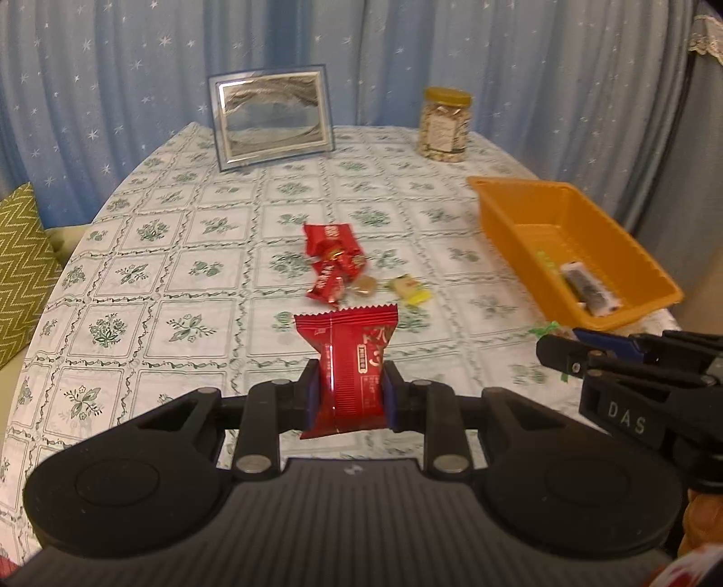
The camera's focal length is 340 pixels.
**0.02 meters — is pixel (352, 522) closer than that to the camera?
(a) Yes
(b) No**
(b) No

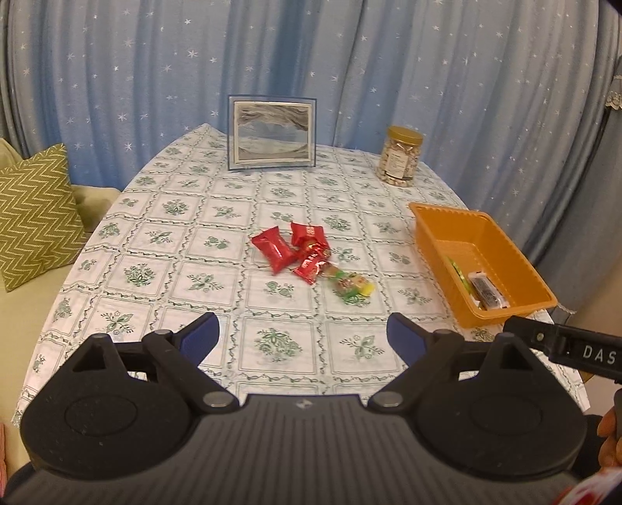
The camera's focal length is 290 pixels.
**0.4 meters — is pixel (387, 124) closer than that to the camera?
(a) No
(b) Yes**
(a) No

